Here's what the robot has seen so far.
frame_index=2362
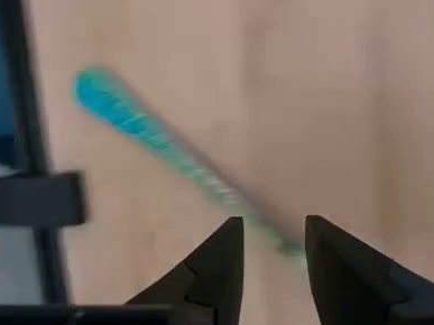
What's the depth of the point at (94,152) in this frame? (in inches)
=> 6.6 in
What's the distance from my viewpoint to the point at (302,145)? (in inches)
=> 5.2 in
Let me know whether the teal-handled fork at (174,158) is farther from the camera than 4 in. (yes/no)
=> yes
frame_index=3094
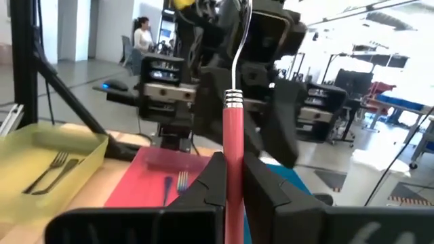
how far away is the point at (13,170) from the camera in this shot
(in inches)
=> 18.1 in
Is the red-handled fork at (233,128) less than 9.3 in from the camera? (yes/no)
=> yes
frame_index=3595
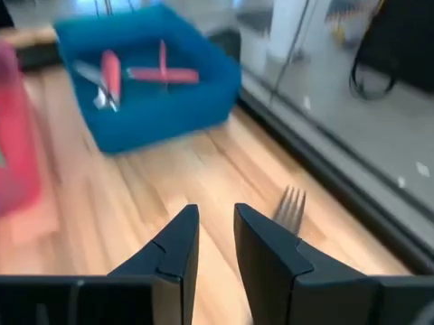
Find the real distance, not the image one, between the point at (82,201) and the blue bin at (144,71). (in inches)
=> 8.4 in
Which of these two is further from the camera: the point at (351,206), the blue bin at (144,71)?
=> the blue bin at (144,71)
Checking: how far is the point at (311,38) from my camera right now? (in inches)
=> 89.6 in
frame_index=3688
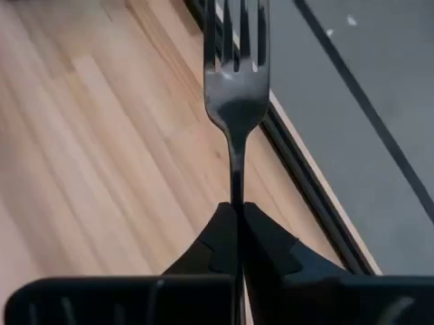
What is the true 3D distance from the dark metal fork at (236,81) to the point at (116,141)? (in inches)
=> 9.1 in
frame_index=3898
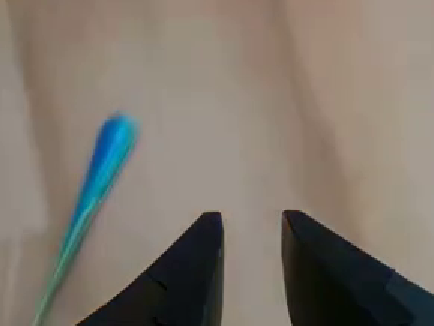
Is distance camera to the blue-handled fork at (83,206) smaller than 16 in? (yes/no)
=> yes
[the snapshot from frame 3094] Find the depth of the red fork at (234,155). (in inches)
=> 3.8 in
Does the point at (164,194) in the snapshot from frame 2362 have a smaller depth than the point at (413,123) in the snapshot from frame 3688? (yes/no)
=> yes
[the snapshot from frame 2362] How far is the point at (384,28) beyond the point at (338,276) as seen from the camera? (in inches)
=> 1.6 in
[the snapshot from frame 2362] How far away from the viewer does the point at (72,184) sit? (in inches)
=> 6.6 in
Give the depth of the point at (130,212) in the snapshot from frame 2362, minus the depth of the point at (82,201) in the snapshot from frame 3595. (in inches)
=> -4.6 in
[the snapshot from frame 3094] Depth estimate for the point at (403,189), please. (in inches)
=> 111.0 in
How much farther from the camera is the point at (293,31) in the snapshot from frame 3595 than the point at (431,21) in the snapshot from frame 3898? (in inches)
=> 73.1 in
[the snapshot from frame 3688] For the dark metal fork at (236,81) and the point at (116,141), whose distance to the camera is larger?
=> the point at (116,141)
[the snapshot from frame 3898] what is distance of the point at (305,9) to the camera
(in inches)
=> 10.0 in
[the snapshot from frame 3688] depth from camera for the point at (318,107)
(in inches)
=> 54.9 in
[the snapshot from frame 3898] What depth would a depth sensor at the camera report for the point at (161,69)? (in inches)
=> 9.6 in
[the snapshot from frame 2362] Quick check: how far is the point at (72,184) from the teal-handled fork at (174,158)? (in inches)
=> 2.0 in
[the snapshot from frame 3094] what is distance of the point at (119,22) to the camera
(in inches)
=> 205.8 in
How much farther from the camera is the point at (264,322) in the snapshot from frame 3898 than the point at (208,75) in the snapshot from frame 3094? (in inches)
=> 2.4 in
